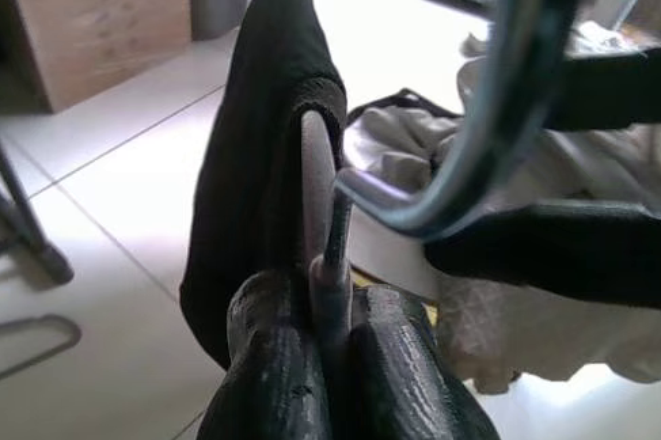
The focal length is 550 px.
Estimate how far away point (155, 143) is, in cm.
111.9
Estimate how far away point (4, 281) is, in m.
0.902
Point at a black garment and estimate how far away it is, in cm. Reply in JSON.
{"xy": [569, 243], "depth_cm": 12.3}
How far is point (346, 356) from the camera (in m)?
0.074
